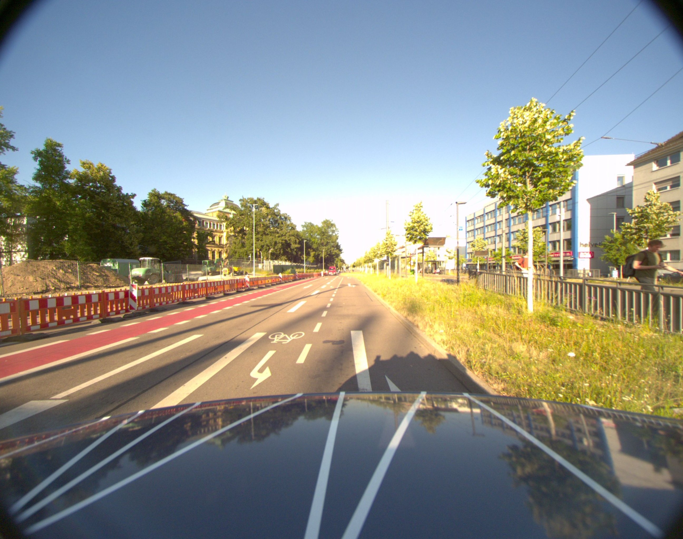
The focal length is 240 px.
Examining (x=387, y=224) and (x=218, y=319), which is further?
(x=387, y=224)

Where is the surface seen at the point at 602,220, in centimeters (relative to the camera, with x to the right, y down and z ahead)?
(4166, -837, 3849)

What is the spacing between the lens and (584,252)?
126ft

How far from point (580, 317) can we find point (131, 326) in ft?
43.8

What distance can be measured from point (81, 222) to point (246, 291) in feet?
93.2

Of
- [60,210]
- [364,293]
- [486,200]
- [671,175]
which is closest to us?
[486,200]

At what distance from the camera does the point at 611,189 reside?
126ft

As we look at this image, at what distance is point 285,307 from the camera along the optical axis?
10841mm

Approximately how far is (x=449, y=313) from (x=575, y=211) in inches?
1872

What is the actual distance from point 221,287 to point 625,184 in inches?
2351

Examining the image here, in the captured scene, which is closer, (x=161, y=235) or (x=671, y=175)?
(x=671, y=175)

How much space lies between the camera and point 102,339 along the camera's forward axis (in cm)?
665

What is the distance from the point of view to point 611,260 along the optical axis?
96.4 ft

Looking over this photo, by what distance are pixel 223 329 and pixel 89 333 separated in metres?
4.33

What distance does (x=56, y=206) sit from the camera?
29730 mm

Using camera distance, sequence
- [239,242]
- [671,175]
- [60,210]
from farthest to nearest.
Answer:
[239,242] → [60,210] → [671,175]

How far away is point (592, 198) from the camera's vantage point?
38457 millimetres

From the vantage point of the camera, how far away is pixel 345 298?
13410mm

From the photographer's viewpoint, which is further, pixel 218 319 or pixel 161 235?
pixel 161 235

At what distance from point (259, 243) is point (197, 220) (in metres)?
22.5

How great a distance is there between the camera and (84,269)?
1796 cm

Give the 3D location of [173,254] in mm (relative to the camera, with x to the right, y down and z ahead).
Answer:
(-30333, -3092, 43007)

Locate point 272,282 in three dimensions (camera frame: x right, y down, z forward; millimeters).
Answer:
(-8261, 1143, 28281)
